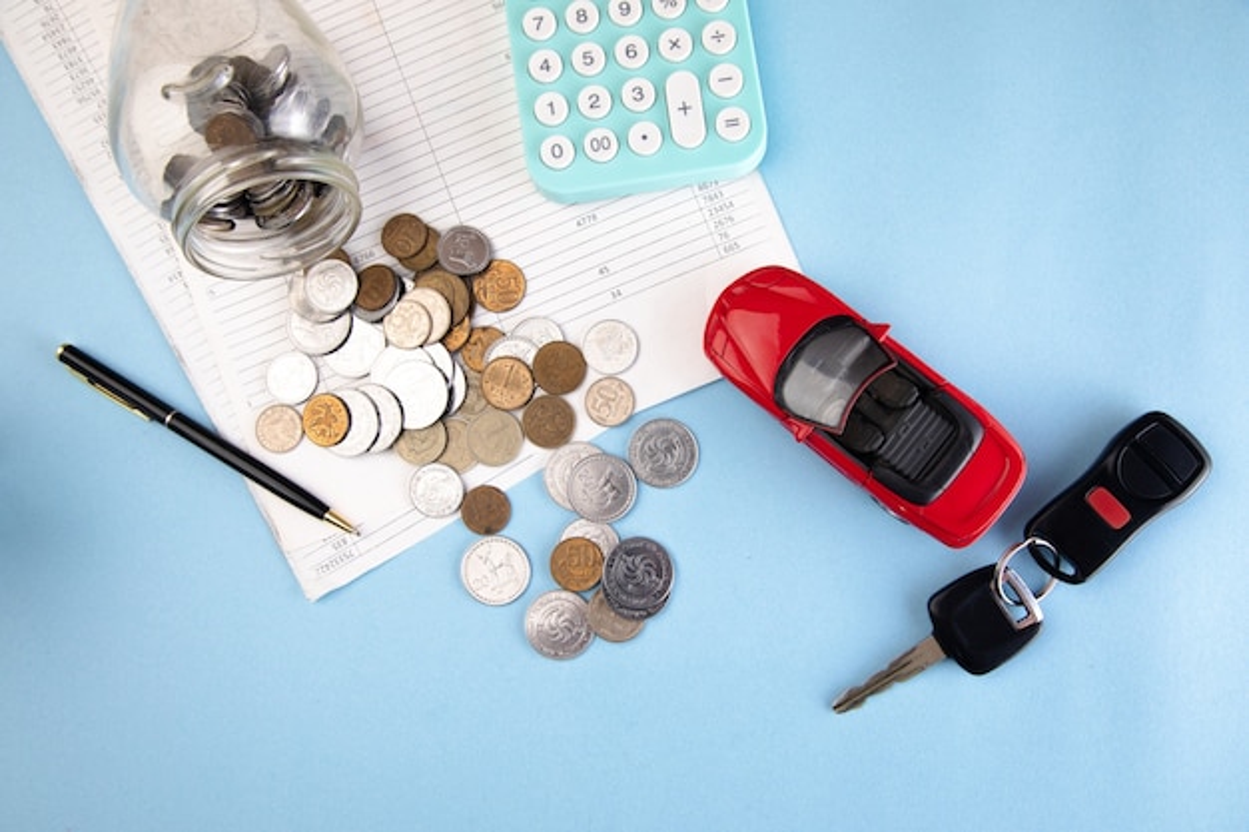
Operator: What size is the pen clip located at (x=108, y=394) along its longest edge? No need to be exact.
Robot: 36 mm
Operator: To pick up the pen clip located at (x=108, y=394), how wide is it across? No need to be exact.
Robot: 3 mm
Operator: Looking at the picture, what's the actual width of the silver coin located at (x=637, y=577)? No need to be exact.
Robot: 28 mm
Operator: So how long's the key fob located at (x=1118, y=497)? No need to be exact.
Robot: 68 mm
